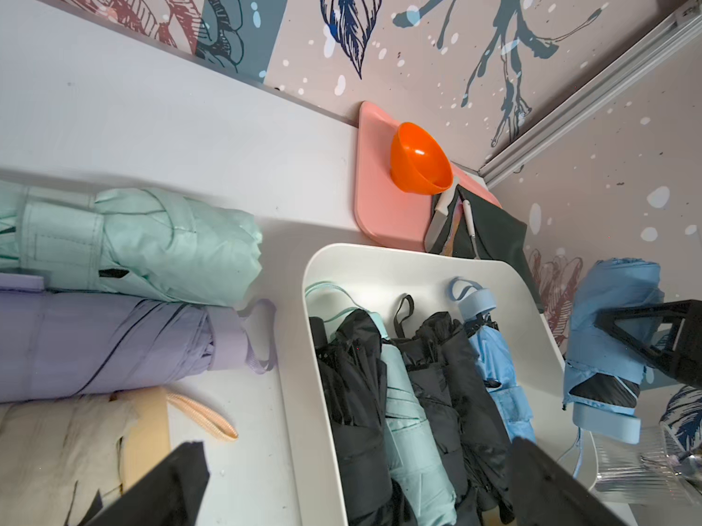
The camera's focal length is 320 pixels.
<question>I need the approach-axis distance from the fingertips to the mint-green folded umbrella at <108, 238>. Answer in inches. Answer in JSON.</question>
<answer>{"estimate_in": 4.1}</answer>
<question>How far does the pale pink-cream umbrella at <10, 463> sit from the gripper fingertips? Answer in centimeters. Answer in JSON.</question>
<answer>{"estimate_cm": 15.9}</answer>
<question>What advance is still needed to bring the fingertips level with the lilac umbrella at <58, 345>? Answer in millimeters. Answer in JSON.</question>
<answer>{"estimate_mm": 59}</answer>
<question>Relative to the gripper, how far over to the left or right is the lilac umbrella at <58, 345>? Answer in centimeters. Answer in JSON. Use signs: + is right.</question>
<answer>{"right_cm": -14.5}</answer>
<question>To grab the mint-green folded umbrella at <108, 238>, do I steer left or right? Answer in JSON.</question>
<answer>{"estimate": "left"}</answer>
